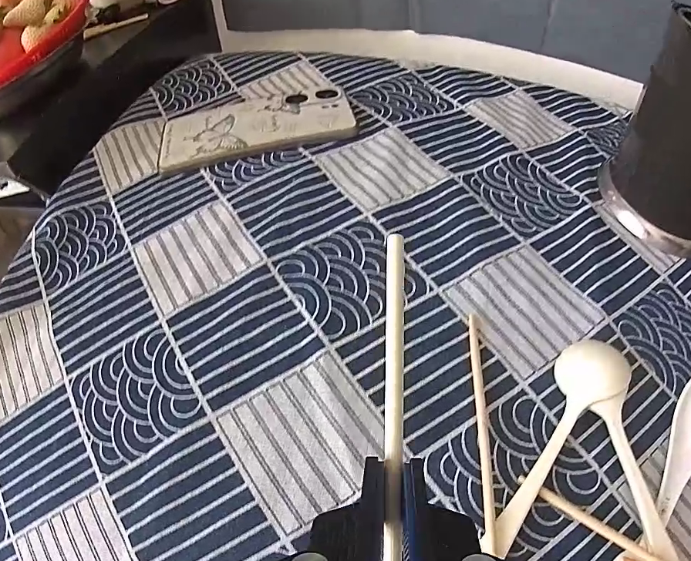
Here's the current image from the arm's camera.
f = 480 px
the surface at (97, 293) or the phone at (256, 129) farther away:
the phone at (256, 129)
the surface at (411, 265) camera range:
289mm
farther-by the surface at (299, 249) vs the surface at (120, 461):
80mm
